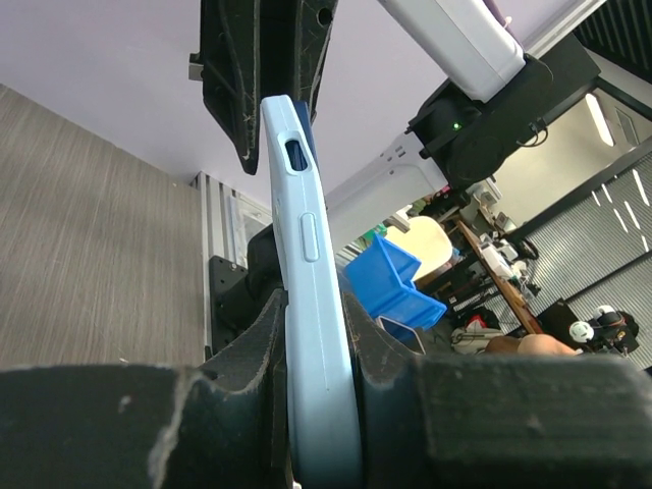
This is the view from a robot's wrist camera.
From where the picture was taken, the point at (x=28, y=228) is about 0.41 meters away.
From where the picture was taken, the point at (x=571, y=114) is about 4.28 meters away.
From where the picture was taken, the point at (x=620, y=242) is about 3.63 meters away.
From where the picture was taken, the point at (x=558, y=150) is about 4.25 meters away.
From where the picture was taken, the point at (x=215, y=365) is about 0.08 meters away.
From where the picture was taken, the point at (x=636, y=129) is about 3.84 meters away.
